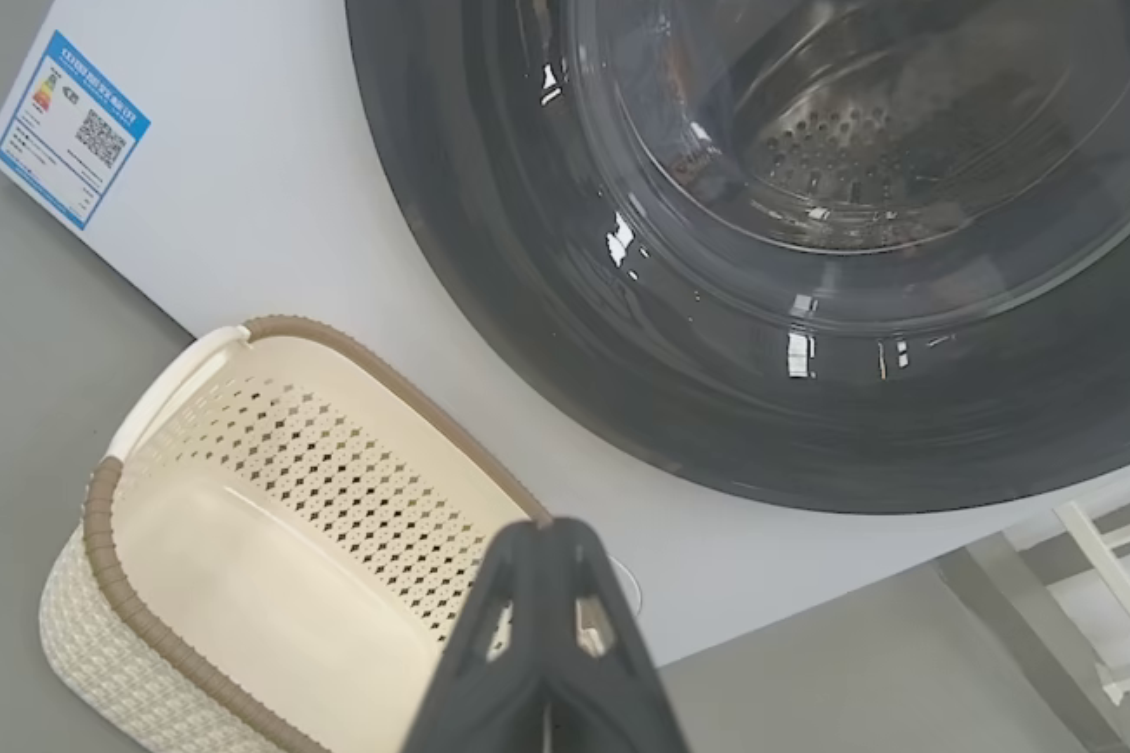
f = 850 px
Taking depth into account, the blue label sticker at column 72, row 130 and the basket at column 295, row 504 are 255 mm apart.
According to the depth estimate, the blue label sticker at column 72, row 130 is 473 mm from the camera.
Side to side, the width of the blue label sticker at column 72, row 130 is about 65 mm.
